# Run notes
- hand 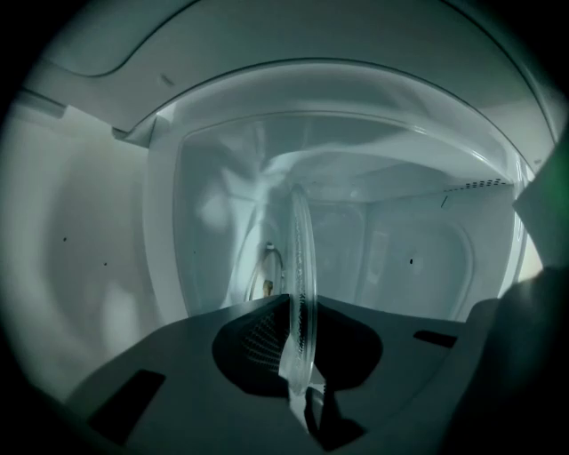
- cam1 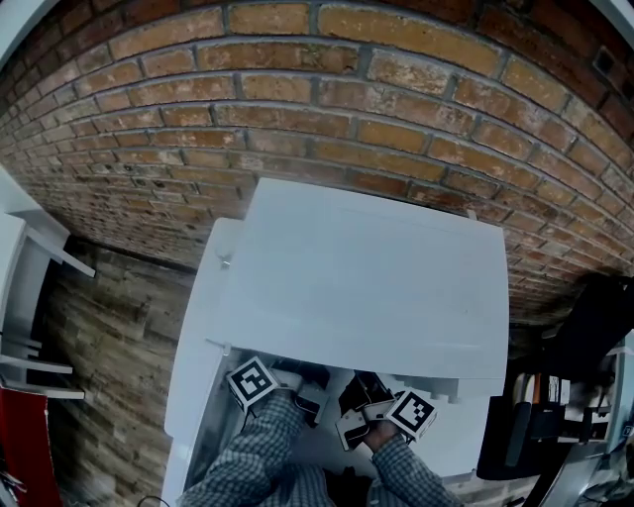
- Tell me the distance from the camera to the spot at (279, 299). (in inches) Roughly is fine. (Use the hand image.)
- It's 4 inches away.
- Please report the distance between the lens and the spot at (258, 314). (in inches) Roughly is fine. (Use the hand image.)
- The depth is 3 inches.
